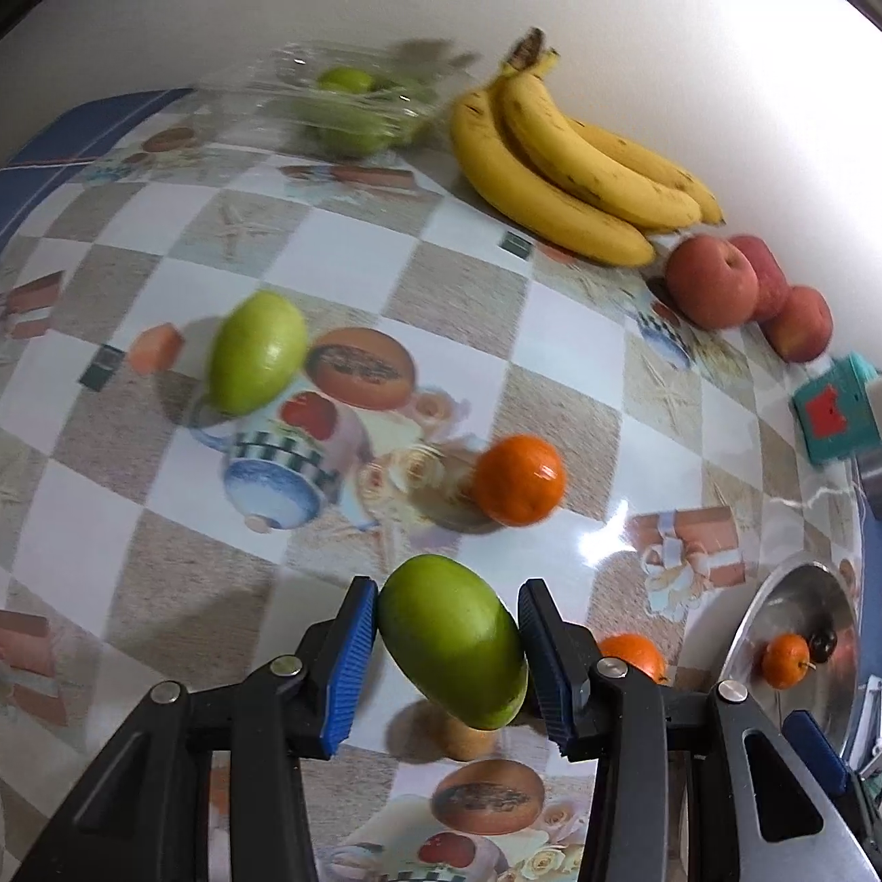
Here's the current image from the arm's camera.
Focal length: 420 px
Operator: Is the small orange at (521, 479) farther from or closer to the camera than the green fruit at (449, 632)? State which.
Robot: farther
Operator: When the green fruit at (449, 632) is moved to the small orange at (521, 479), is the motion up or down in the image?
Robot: up
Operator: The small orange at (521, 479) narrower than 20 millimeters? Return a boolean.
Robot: false
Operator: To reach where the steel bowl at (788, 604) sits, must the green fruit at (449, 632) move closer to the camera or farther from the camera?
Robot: farther
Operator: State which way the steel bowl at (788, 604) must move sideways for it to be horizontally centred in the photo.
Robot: left
